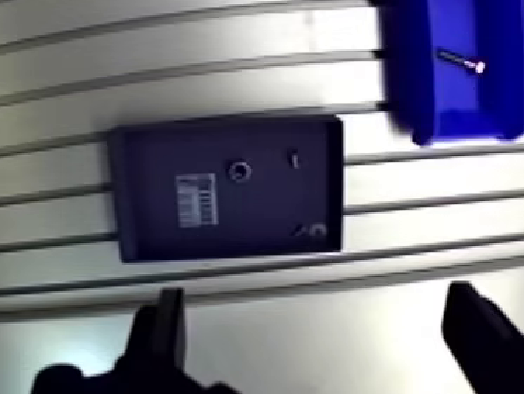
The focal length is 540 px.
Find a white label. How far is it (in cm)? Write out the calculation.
Location: (197, 201)
Endpoints: (195, 175), (198, 226)
Span in pixels = √((198 − 195)² + (226 − 175)²) = 51 px
True span ≈ 4.9 cm
Depth = focal length × true span ÷ span in pixels = 540 × 4.9 ÷ 51 = 51.9 cm
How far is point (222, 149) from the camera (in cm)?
49.3
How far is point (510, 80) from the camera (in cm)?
42.6
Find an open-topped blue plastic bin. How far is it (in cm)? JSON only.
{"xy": [460, 13], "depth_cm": 44.7}
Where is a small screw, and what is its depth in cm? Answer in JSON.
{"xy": [475, 66], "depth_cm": 45.2}
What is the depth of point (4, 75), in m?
0.471
